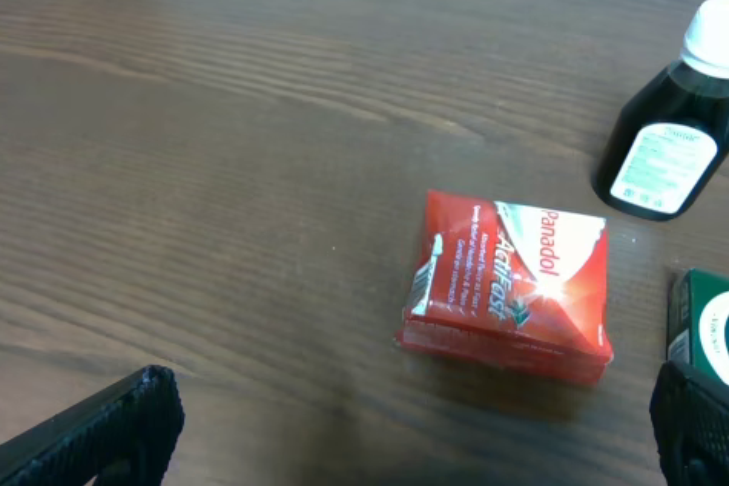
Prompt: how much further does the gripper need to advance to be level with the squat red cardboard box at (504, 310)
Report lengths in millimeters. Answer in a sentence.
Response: Projected onto the approach axis, the distance from the fingertips to the squat red cardboard box at (504, 310) comes to 92 mm.

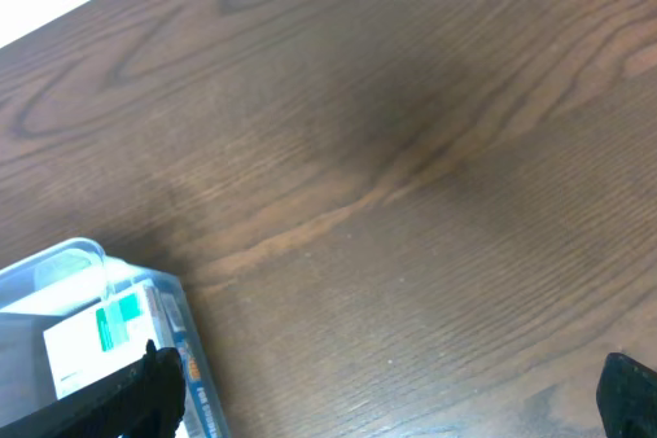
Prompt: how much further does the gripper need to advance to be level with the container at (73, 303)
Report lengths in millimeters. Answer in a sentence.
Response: Projected onto the approach axis, the distance from the fingertips to the container at (73, 303) comes to 196 mm.

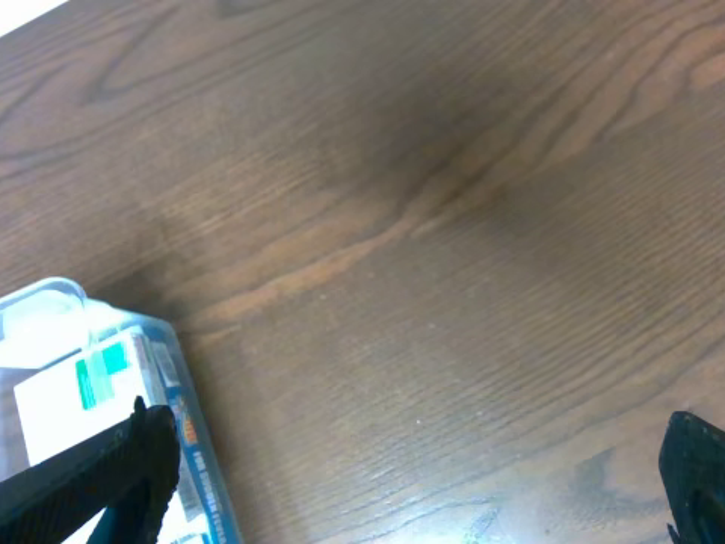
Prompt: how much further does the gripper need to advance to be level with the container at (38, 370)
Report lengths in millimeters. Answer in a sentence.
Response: Projected onto the approach axis, the distance from the fingertips to the container at (38, 370) comes to 227 mm.

